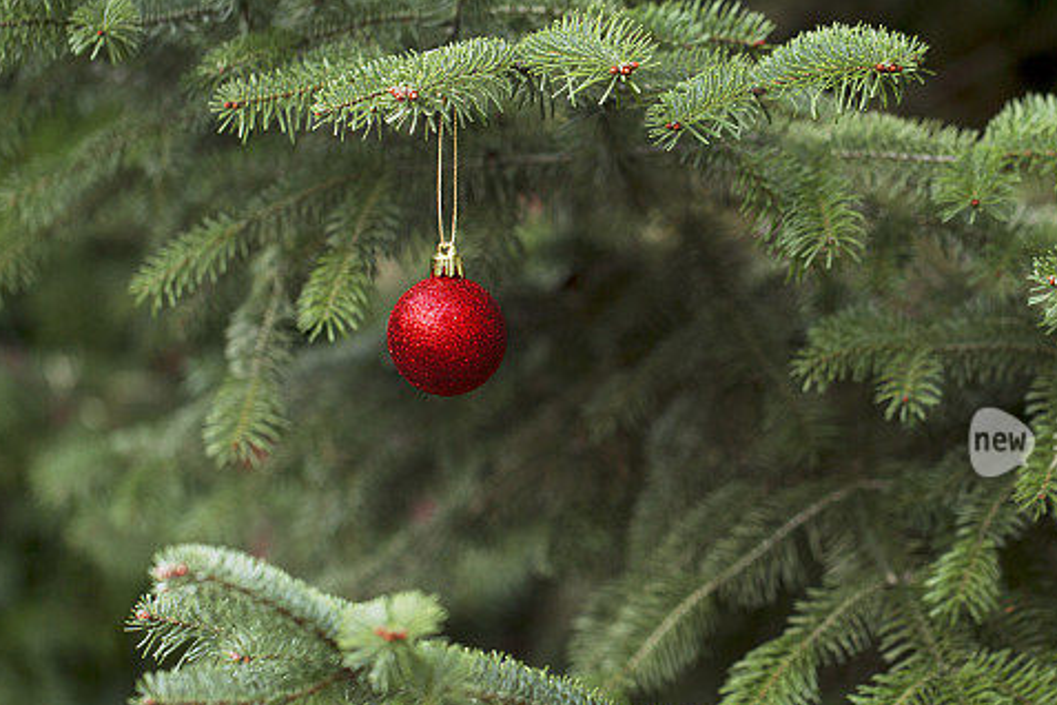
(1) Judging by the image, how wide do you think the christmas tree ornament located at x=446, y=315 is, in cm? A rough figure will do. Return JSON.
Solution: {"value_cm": 4}
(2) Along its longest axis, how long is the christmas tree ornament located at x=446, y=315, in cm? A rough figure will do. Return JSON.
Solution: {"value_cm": 10}
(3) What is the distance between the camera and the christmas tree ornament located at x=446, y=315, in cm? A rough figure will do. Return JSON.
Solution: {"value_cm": 63}
